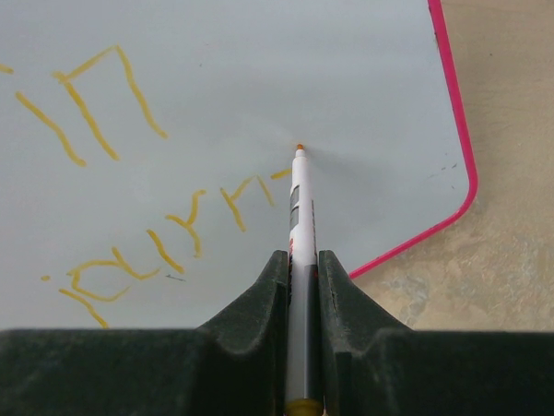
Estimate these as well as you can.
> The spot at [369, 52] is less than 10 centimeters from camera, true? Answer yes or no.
no
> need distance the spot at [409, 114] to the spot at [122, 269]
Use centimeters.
Looks like 18.0 centimeters.
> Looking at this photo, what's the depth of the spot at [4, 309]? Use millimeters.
Estimated at 225 millimeters.
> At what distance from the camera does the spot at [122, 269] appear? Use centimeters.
22.8 centimeters.
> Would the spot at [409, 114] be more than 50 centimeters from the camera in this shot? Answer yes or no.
no
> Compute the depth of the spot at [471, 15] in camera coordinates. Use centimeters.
Roughly 31.3 centimeters.
